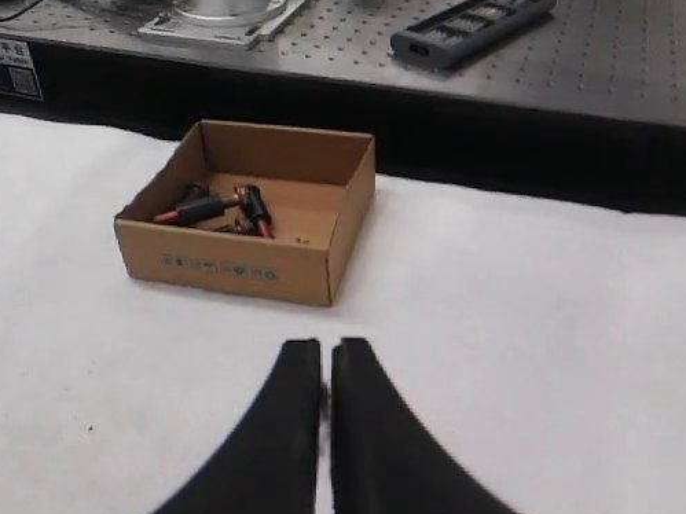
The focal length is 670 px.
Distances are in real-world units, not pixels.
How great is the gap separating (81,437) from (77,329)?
85 millimetres

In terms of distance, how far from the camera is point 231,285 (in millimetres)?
441

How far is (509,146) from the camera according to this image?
549 millimetres

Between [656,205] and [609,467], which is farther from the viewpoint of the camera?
[656,205]

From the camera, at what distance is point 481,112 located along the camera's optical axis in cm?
53.9

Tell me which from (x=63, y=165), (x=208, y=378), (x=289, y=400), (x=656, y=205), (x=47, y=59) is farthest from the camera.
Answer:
(x=47, y=59)

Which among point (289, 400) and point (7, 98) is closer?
point (289, 400)

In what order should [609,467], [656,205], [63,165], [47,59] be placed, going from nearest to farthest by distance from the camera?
[609,467] → [656,205] → [63,165] → [47,59]

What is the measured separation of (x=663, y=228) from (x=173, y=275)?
0.34 meters

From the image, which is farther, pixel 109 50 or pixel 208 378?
pixel 109 50

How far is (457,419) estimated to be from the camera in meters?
0.36

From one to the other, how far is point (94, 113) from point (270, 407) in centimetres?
64.9

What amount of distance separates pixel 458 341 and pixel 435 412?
0.177 feet

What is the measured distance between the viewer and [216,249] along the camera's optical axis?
42.8cm

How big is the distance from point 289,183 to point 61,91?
304 mm

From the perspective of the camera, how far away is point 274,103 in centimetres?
60.3

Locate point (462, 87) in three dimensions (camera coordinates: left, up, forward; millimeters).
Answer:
(-98, 140, 550)

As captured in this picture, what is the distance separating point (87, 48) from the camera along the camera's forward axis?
0.63m

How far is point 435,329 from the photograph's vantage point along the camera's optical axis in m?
0.41

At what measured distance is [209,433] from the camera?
363mm

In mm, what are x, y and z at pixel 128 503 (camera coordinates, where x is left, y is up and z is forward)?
(103, -118, 334)

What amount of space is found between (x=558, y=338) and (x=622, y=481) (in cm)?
9.2

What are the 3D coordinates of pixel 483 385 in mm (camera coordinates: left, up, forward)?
(-77, -70, 379)
